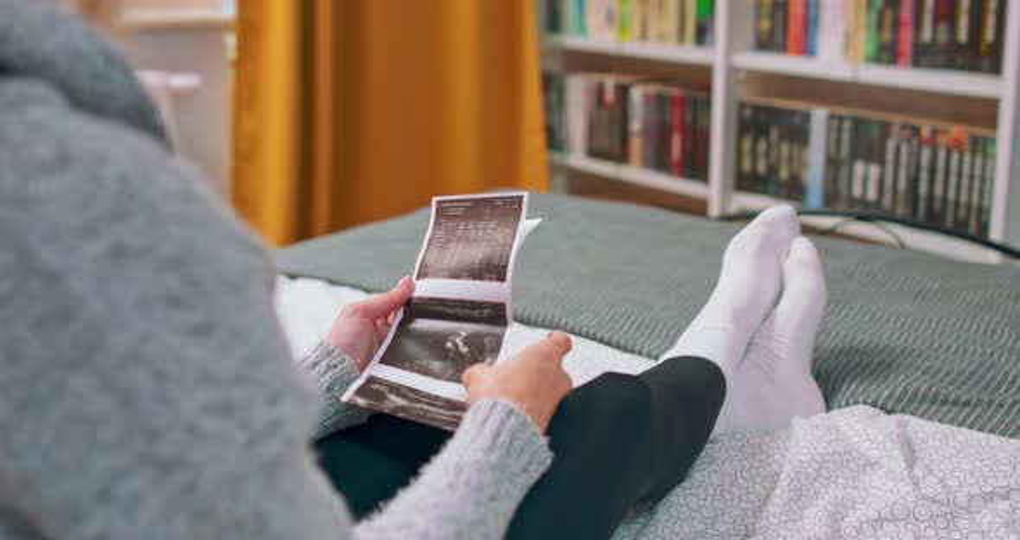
How far is the white sock located at (782, 353) from where the picture was taken? Give it in feet. Leave out the unit.
Answer: 6
What's the distance from my viewpoint to the ultrasound printout located at (448, 310)? Give it in feet. Leave out the unit.
Answer: 6
Would the ultrasound printout located at (448, 310) make it through a 0.61 feet-wide passage?
Answer: yes
